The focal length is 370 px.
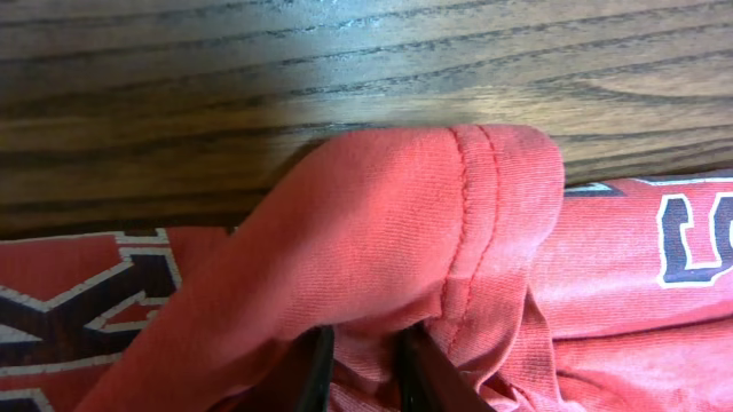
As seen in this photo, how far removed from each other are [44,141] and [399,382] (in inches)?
3.68

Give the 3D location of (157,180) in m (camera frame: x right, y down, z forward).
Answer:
(-0.044, -0.006, 0.078)

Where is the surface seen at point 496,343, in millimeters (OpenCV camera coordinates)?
(34, 36, 98)

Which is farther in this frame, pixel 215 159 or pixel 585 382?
pixel 585 382

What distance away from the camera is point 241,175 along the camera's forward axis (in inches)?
3.27

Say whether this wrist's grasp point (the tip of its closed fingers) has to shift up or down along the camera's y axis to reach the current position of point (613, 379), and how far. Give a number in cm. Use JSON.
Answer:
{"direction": "down", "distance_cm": 2.6}

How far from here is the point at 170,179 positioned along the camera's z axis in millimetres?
79

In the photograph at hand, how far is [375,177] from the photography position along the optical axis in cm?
7.9

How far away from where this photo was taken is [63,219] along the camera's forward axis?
7.5 cm

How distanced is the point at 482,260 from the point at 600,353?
0.228 feet

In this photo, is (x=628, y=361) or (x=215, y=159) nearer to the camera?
(x=215, y=159)

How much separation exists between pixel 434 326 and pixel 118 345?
0.238 ft

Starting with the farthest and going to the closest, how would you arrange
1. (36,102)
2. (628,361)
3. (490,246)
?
(628,361) > (490,246) > (36,102)

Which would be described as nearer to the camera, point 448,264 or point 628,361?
point 448,264

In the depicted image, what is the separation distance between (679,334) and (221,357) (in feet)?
0.497

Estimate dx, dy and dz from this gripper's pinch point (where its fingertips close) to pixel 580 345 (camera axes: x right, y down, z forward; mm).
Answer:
(72, 12, 27)

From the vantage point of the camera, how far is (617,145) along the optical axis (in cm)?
11.3

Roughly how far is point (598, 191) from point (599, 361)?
0.191ft

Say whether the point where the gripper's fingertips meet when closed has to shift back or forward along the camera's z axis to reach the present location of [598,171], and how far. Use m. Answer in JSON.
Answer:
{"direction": "forward", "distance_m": 0.019}

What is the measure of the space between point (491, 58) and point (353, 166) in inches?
1.82

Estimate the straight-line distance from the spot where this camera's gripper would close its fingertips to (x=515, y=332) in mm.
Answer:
41

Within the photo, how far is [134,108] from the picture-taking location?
0.073 m

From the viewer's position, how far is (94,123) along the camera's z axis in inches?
2.84

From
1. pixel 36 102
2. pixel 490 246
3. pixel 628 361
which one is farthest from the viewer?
pixel 628 361

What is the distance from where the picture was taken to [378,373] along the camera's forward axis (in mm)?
93

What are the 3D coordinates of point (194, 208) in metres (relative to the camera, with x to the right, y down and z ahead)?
(-0.038, 0.000, 0.082)

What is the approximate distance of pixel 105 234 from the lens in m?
0.078
